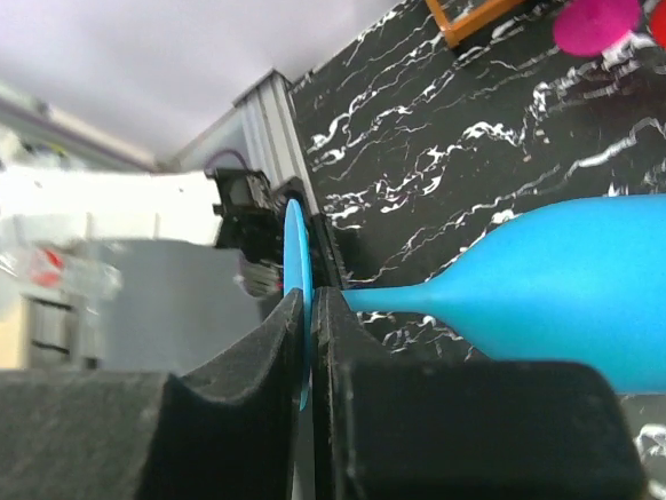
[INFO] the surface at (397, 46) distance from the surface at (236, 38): 9 inches
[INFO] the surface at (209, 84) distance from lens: 28 inches
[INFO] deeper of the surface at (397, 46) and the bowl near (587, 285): the surface at (397, 46)
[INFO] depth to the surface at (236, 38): 26 inches
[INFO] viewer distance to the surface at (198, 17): 24 inches
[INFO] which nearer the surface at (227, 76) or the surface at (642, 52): the surface at (642, 52)
